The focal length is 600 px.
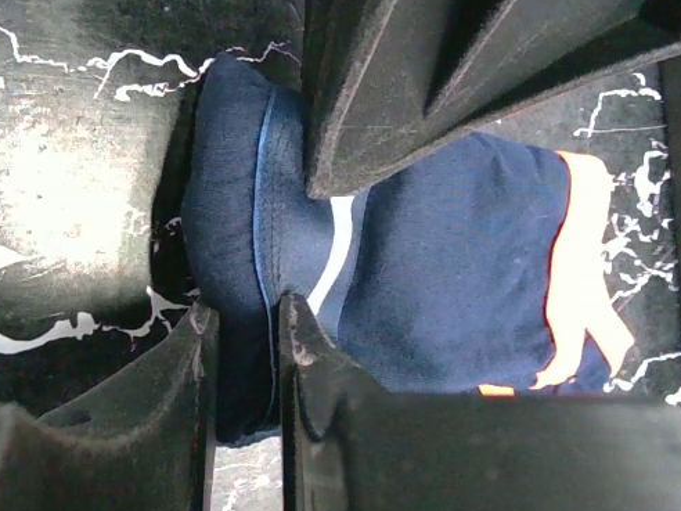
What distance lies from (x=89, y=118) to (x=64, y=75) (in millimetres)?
11

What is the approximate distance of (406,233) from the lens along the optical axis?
170mm

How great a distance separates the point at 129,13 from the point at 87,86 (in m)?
0.02

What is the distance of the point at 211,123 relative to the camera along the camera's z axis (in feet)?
0.46

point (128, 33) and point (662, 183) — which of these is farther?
point (662, 183)

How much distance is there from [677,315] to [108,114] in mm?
304

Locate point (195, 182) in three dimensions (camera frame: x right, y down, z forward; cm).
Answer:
(-3.4, -1.7, 13.8)

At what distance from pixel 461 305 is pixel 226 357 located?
7.9 centimetres

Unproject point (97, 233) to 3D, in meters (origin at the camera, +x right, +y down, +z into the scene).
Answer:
(-0.056, -0.005, 0.134)

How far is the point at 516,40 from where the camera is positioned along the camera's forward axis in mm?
116

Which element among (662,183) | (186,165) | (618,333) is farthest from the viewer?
(662,183)

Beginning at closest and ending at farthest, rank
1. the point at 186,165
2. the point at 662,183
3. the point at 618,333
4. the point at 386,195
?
the point at 186,165 < the point at 386,195 < the point at 618,333 < the point at 662,183

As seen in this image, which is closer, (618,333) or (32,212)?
(32,212)

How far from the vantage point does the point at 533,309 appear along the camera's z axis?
20.6 centimetres

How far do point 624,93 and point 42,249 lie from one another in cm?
25.5

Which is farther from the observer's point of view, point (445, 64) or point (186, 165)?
point (186, 165)

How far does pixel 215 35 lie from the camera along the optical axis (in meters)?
0.15

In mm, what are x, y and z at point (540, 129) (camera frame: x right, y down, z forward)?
(77, -49, 240)

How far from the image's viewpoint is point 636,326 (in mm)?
300

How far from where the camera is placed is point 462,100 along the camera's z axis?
0.13 meters

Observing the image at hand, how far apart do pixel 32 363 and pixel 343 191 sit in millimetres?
82

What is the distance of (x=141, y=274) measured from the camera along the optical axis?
0.14 meters

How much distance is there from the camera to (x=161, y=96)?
14.1cm
